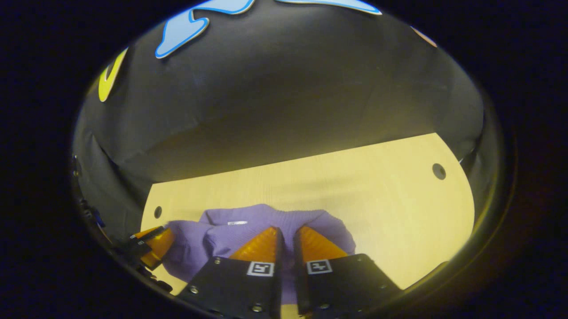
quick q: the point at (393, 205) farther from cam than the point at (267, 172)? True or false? false
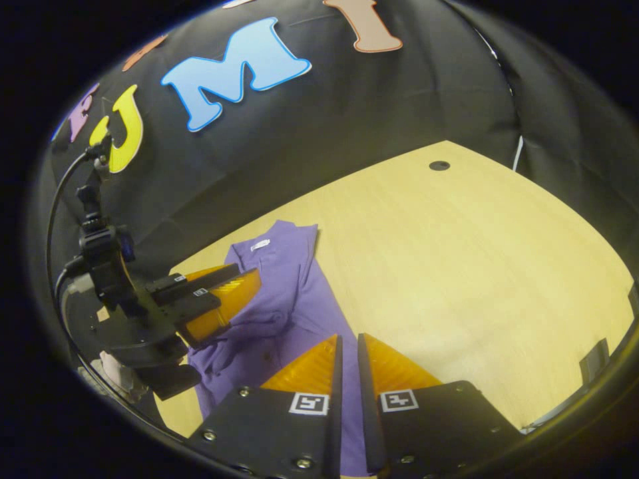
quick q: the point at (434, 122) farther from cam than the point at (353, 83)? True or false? true
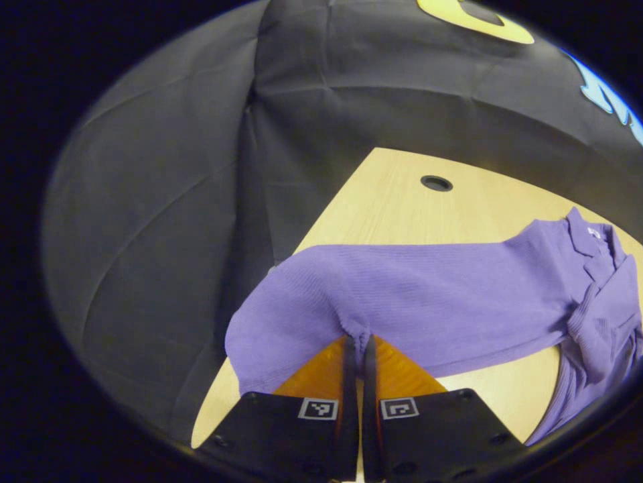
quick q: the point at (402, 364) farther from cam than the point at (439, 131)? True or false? false
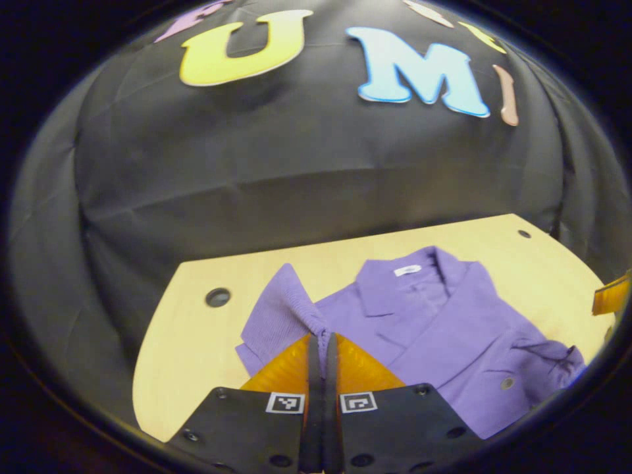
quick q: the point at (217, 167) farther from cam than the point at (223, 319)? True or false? true
